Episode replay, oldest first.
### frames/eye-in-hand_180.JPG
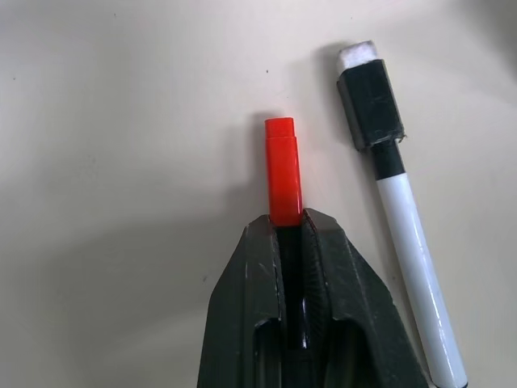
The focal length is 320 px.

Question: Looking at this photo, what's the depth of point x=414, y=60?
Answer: 10.8 cm

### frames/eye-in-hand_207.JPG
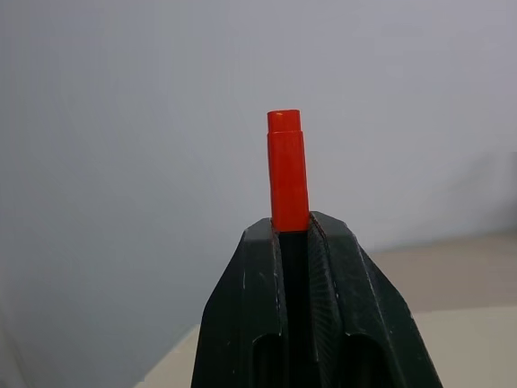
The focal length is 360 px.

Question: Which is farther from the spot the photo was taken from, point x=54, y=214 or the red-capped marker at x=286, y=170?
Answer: point x=54, y=214

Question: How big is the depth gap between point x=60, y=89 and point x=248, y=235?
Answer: 68.8 cm

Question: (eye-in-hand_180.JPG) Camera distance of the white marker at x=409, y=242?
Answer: 9.8 cm

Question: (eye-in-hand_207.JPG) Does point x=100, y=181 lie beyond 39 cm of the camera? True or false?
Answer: true

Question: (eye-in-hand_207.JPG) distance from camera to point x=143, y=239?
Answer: 79.1 cm

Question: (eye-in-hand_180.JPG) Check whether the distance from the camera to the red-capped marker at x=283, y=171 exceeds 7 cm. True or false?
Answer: true

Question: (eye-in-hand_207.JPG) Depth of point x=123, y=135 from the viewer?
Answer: 75.5 cm

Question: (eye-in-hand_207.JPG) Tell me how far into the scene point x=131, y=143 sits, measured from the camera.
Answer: 75.3 cm

